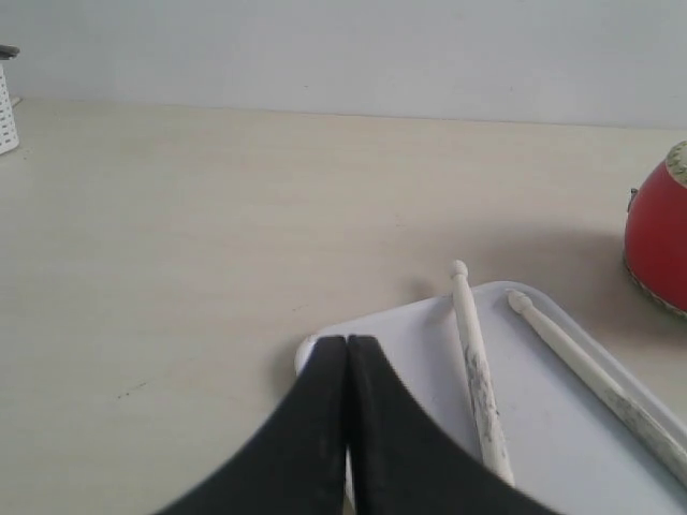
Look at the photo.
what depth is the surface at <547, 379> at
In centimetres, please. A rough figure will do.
33
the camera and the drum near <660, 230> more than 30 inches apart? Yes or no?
no
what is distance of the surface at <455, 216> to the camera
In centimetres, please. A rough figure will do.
49
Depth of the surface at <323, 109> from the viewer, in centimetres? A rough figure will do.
67
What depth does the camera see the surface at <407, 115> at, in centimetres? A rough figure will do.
67
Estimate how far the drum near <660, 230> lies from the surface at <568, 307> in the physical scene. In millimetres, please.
82
